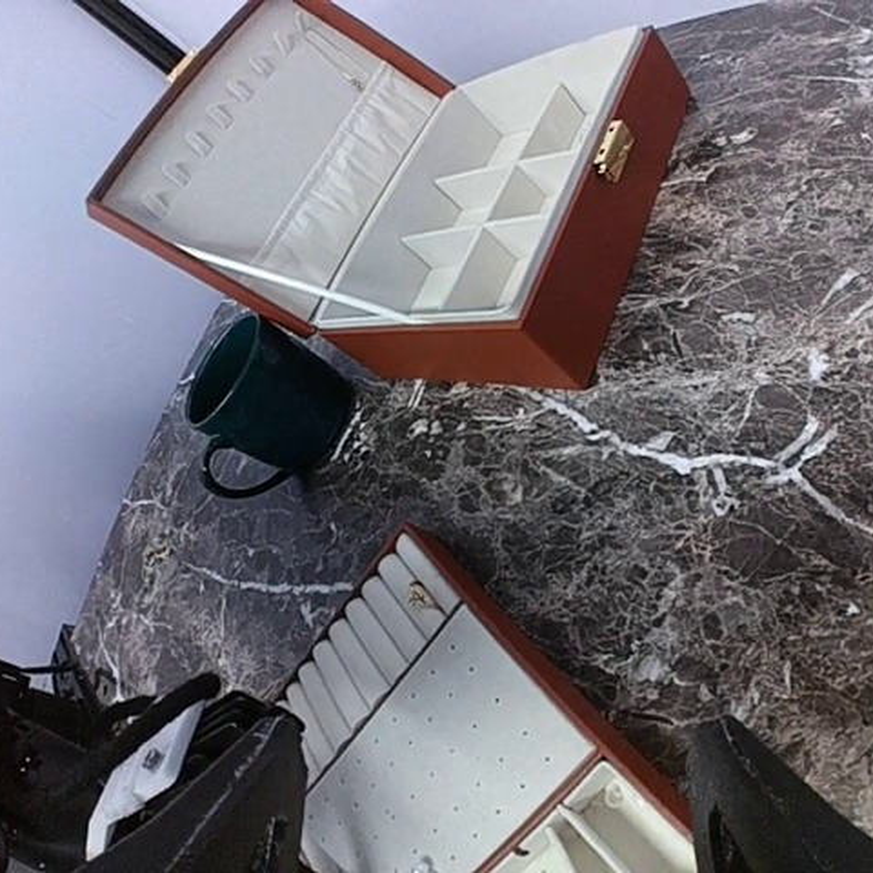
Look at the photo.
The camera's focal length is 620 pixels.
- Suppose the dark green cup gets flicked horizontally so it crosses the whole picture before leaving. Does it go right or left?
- right
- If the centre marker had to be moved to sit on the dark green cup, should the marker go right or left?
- left
